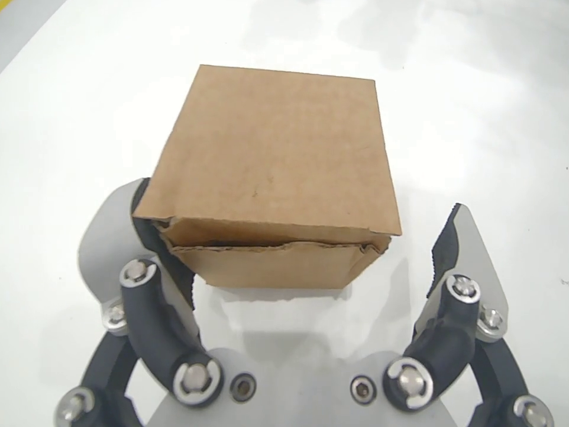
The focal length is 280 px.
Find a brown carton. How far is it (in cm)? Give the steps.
Location: (271, 165)
Opposite edges: (154, 171), (393, 190)
Apparent size = √((393 - 154)² + (190 - 171)²) = 240 px
Actual size ≈ 7.9 cm
Distance = focal length × actual size / apparent size = 280 × 7.9 / 240 = 9.2 cm
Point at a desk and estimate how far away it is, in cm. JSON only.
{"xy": [466, 52], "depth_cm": 26.7}
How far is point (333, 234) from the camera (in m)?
0.09
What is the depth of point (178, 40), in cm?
25.8
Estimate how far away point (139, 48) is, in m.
0.25
